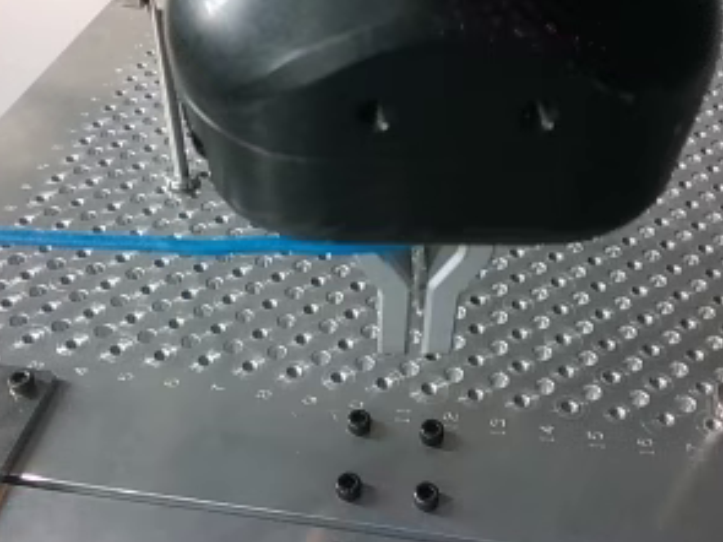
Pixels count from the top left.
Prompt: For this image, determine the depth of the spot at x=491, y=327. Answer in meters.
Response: The depth is 0.353 meters.

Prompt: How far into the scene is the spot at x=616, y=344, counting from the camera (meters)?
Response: Maybe 0.349 meters.

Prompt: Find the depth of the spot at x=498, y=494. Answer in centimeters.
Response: Its depth is about 28.6 centimeters.

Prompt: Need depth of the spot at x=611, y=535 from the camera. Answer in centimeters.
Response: It's about 27.5 centimeters away.

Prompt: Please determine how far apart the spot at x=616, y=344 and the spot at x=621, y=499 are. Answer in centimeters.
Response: Around 8.4 centimeters, point to point.

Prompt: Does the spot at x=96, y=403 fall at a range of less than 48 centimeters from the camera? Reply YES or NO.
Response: YES.

